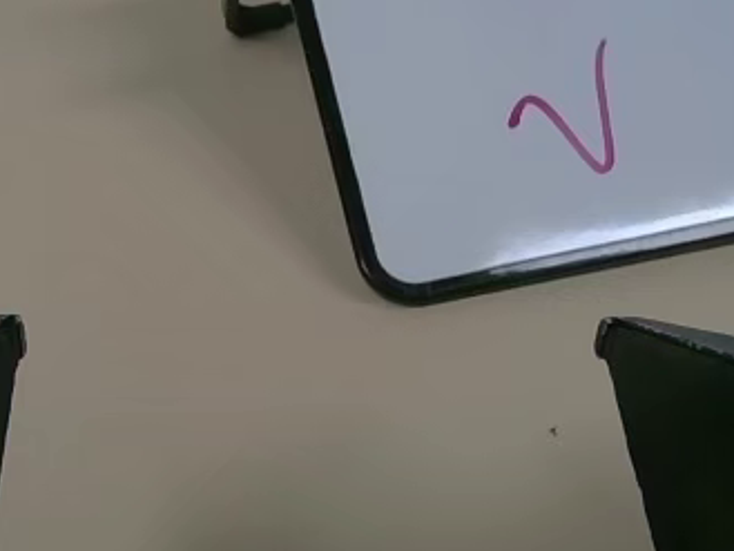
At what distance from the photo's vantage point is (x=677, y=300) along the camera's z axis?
0.222m

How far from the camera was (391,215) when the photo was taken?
0.738 ft

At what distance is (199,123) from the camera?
0.287 metres

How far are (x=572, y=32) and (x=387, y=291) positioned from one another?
87 millimetres

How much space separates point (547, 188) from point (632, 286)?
0.032m

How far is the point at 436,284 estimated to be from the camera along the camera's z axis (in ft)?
0.727

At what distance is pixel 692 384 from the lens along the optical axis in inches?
3.55

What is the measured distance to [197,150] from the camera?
276 millimetres

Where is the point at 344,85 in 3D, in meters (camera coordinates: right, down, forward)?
(-0.006, -0.049, 0.232)

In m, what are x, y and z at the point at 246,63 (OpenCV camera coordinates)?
(-0.044, -0.076, 0.316)

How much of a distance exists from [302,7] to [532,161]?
7.3 centimetres

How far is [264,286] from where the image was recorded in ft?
0.747

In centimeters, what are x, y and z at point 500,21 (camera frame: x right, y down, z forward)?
(3.5, -6.8, 24.2)

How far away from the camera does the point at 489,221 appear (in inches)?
8.97

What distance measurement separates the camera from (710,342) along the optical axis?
0.091m

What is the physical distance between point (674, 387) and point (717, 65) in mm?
176
